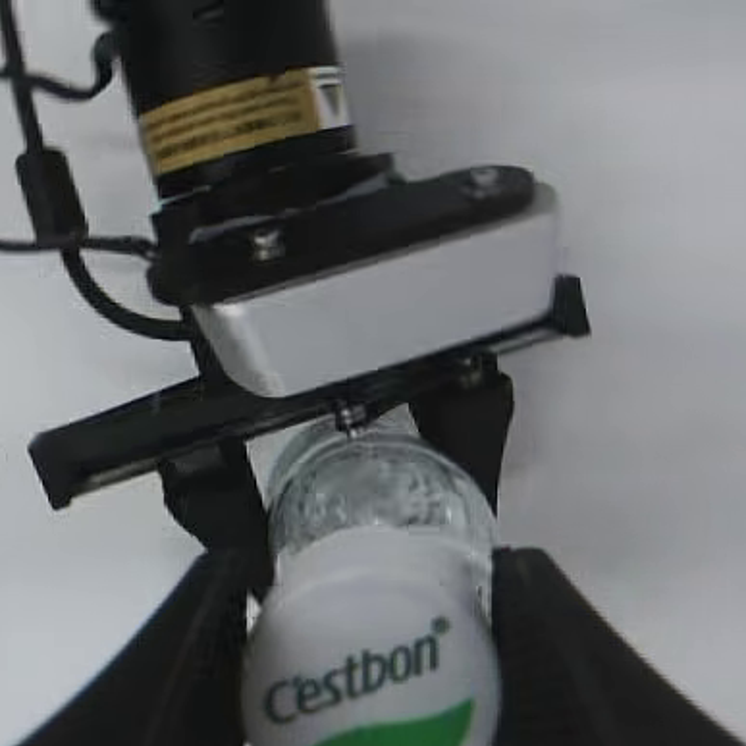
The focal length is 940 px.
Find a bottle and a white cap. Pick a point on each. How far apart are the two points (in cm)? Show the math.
Bottle: at (378, 492), depth ≈ 22.8 cm
White cap: at (373, 704), depth ≈ 10.2 cm
Gap in the image plane ≈ 1.4 cm
Depth gap = 22.8 - 10.2 = 12.6 cm
Straight-line distance = √(gap in the image plane² + depth gap²) = √(1.4² + 12.6²) = 12.7 cm
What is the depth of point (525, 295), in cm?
19.0
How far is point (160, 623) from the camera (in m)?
0.10
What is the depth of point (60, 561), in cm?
32.7
